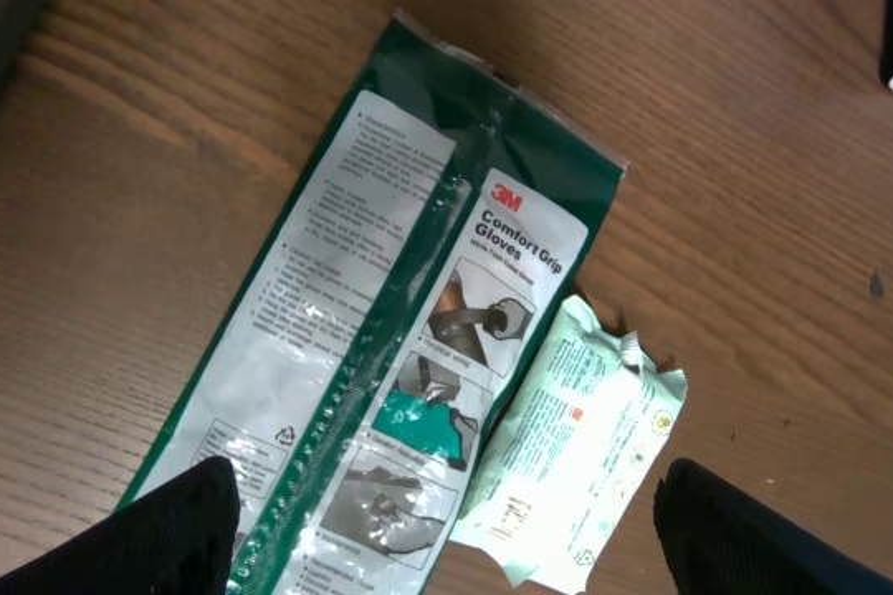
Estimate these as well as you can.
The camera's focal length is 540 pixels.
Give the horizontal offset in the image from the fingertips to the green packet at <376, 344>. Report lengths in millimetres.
left: 29

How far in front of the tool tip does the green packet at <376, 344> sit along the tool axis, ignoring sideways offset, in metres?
0.135

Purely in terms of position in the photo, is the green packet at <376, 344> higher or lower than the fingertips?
higher

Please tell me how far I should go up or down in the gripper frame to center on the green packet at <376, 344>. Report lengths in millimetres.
down: 51

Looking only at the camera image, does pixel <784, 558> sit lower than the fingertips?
yes

